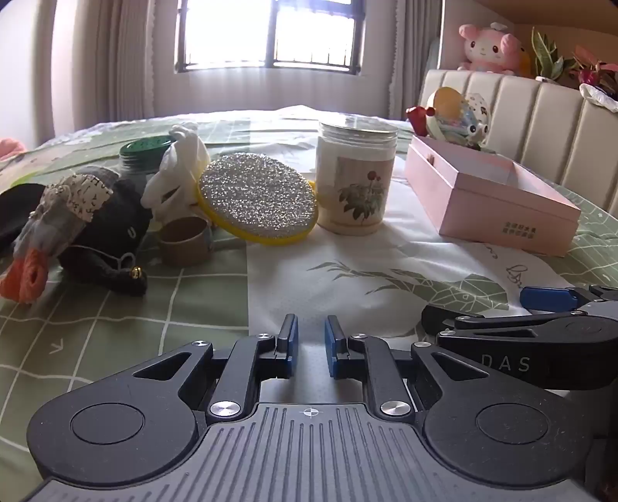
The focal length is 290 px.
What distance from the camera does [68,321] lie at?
0.438 feet

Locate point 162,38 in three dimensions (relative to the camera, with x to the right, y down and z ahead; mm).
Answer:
(-1075, -1573, 1454)

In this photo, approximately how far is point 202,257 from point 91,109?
222.8 centimetres

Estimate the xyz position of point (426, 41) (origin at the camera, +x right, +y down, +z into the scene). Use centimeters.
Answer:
(89.0, -164.0, 163.9)

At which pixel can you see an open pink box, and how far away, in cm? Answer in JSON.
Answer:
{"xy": [491, 193], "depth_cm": 24.2}

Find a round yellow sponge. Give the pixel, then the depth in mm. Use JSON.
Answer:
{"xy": [257, 199], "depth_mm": 231}

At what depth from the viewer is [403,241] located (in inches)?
10.23

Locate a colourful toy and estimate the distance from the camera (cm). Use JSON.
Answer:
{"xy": [456, 112], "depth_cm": 75.3}

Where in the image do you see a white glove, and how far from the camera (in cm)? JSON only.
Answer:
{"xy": [178, 174], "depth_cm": 21.9}

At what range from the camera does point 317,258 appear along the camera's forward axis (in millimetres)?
223

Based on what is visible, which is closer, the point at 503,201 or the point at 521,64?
the point at 503,201

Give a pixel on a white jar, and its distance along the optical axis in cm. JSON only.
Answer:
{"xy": [355, 174], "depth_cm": 23.8}

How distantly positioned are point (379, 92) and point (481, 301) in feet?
7.457

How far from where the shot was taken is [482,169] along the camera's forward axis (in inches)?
15.80

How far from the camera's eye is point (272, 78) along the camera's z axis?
1.839 metres

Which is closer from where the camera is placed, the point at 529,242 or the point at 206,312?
the point at 206,312

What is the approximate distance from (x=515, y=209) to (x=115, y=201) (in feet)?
1.189

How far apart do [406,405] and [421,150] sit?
0.365m

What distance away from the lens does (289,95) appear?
1930 millimetres

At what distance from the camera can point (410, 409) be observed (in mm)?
60

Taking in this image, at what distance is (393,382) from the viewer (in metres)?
0.072

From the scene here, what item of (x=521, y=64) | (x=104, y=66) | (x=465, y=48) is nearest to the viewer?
(x=521, y=64)

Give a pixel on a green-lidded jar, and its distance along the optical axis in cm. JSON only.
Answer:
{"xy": [143, 155], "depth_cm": 21.6}
